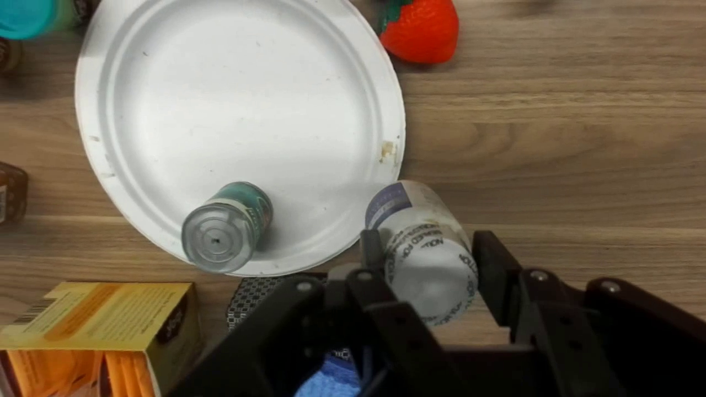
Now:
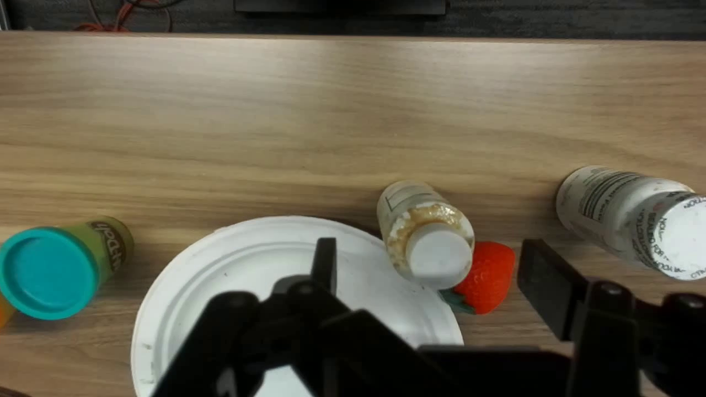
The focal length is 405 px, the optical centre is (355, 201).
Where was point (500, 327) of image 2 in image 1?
[476, 98]
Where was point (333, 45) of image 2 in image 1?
out of view
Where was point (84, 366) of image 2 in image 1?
[69, 138]
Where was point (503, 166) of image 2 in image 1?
out of view
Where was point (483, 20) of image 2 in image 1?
out of view
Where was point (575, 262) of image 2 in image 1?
[558, 21]
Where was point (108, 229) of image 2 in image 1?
out of view
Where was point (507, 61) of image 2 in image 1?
out of view
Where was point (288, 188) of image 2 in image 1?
out of view
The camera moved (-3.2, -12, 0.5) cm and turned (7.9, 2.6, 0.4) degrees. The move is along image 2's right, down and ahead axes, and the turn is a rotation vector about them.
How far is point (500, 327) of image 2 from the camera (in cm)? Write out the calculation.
In image 1: (476, 98)
Lens distortion: small
Without the rotation = (476, 98) rotated by (-7.9, -2.6, -0.4) degrees = (453, 156)
Parallax in y = 156 - 327 = -171 px
Pixels from centre = 156 - 201 = -45 px
Depth = (focal length · move down - pixels from centre · move ahead) / parallax = (405 · (-12) - (-45) · 0.5) / (-171) = (-4860 - (-22.5)) / (-171) = -4837.5 / (-171) = 28.3 cm
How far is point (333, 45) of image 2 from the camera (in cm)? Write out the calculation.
In image 1: out of view, so can't triangulate
Depth by eye ≈ 24.2 cm
